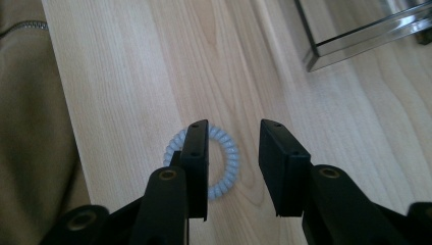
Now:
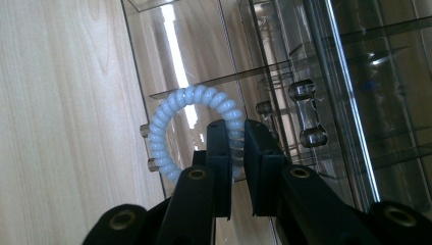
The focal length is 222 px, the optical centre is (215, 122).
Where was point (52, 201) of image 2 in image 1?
[123, 23]
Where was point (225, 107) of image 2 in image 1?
moved
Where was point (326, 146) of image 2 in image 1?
out of view
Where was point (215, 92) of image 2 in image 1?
moved
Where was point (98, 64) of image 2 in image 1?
out of view
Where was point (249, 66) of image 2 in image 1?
out of view
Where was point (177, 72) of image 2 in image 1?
out of view
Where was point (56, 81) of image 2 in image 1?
out of view
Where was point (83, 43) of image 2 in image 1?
out of view
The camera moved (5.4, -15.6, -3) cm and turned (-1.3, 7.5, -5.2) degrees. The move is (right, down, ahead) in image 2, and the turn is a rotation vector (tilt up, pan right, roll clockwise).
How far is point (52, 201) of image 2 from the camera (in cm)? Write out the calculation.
Same point in image 1: (123, 23)
Lens distortion: small
With the camera's turn undone = (123, 23) rotated by (1.3, -7.5, 5.2) degrees = (96, 0)
Parallax in y = 0 − 201 = -201 px
Pixels from centre = 0 − 122 = -122 px
Depth = (focal length × move down − pixels from centre × move ahead) ÷ parallax = (222 × (-15.6) − (-122) × (-3)) ÷ (-201) = (-3463.2 − 366) ÷ (-201) = -3829.2 ÷ (-201) = 19.1 cm
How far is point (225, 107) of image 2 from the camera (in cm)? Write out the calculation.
Same point in image 1: it moved, so can't triangulate
Depth ≈ 8.7 cm
